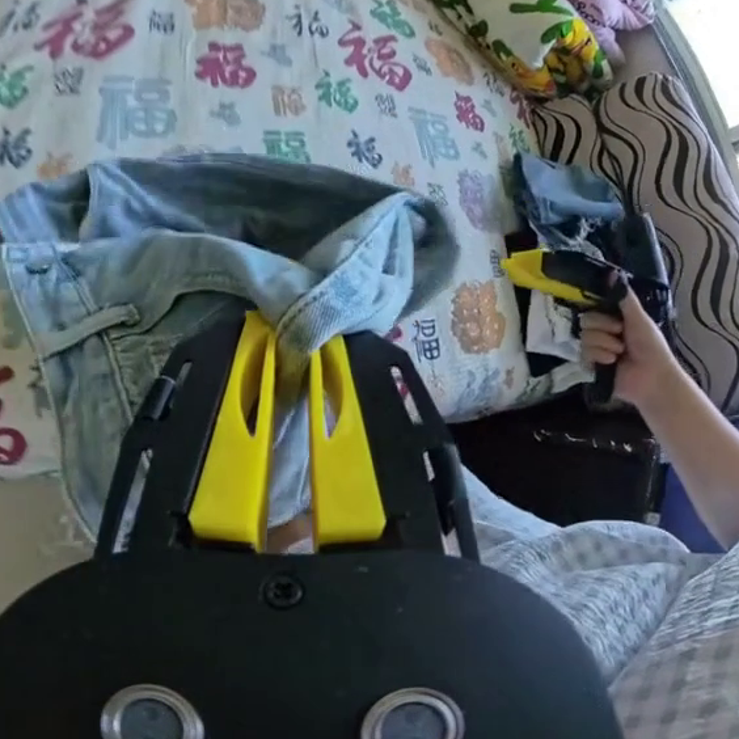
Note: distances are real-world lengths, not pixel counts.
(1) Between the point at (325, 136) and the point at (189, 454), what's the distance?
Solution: 0.600 m
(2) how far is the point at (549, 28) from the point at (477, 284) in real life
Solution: 0.723 m
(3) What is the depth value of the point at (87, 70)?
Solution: 0.306 m
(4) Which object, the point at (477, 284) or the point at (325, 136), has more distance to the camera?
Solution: the point at (477, 284)
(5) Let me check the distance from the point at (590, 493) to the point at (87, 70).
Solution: 1.260 m
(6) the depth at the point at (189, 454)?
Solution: 0.071 m
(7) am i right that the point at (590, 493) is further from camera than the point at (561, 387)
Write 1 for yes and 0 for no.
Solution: 0
